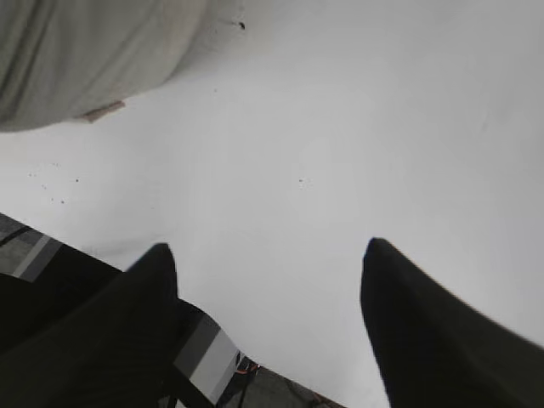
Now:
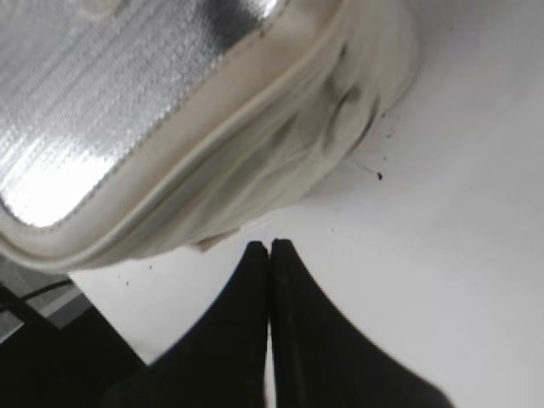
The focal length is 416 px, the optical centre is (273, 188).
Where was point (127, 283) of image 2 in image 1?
[80, 207]
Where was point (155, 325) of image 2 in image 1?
[119, 233]
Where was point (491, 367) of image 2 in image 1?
[383, 168]
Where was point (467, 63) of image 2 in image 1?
out of view
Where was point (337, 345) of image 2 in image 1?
on the gripper
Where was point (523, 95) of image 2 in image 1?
out of view
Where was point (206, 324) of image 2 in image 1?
on the gripper
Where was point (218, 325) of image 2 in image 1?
on the gripper
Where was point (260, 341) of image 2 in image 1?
on the gripper
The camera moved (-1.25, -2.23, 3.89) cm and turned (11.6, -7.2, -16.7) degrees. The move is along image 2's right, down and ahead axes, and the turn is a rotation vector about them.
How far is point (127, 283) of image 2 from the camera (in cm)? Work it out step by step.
Match in image 1: (80, 207)
Lens distortion: small
Without the rotation = (80, 207) rotated by (-11.6, 7.2, 16.7) degrees = (128, 241)
Shift in y = 241 - 283 = -42 px
Pixels from centre = 241 - 188 = 53 px
Depth = (focal length * move down - pixels from centre * move ahead) / shift = (416 * (-2.23) - 53 * 3.89) / (-42) = (-927.68 - 206.17) / (-42) = -1133.85 / (-42) = 27.0 cm
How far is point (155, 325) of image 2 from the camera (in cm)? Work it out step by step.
Match in image 1: (119, 233)
Lens distortion: small
Without the rotation = (119, 233) rotated by (-11.6, 7.2, 16.7) degrees = (153, 277)
Shift in y = 277 - 325 = -48 px
Pixels from centre = 277 - 188 = 89 px
Depth = (focal length * move down - pixels from centre * move ahead) / shift = (416 * (-2.23) - 89 * 3.89) / (-48) = (-927.68 - 346.21) / (-48) = -1273.89 / (-48) = 26.5 cm
